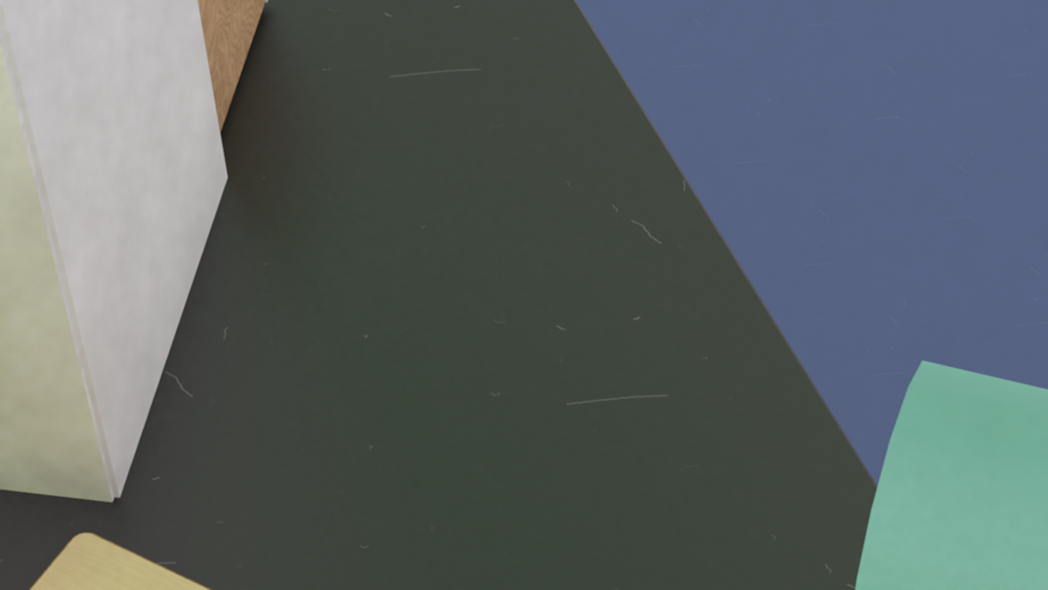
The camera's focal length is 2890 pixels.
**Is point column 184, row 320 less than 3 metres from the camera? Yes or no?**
Yes.

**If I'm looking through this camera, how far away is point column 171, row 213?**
1.60 metres.

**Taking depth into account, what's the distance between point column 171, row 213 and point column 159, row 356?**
0.08 metres.

